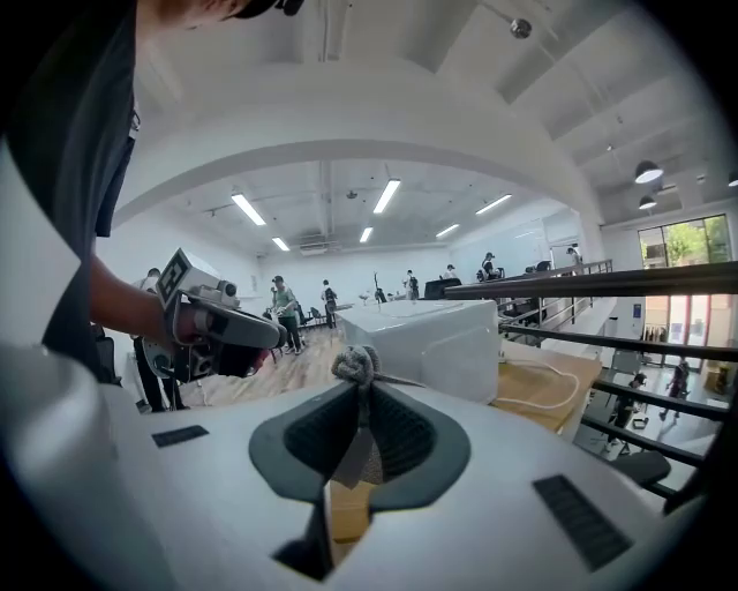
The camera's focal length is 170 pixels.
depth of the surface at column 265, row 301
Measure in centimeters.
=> It's about 545 cm away.
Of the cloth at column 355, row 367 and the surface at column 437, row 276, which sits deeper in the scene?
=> The surface at column 437, row 276 sits farther back.
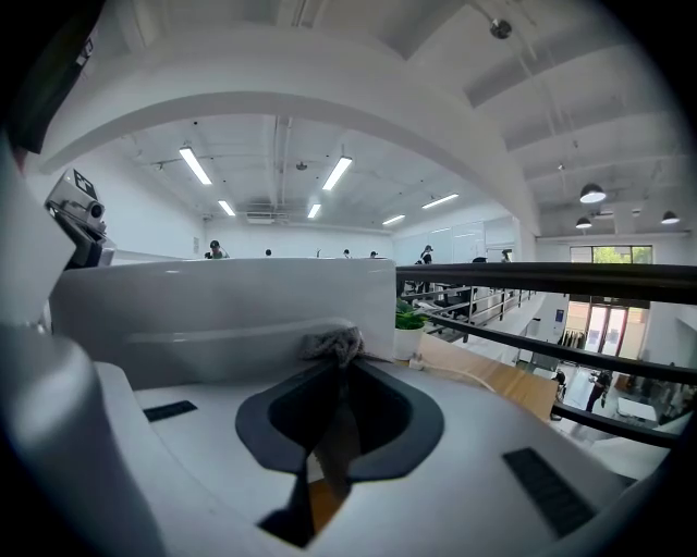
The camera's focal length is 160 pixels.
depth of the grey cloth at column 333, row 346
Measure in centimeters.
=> It's about 11 cm away.
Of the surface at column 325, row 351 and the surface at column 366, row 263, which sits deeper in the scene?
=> The surface at column 366, row 263 sits farther back.
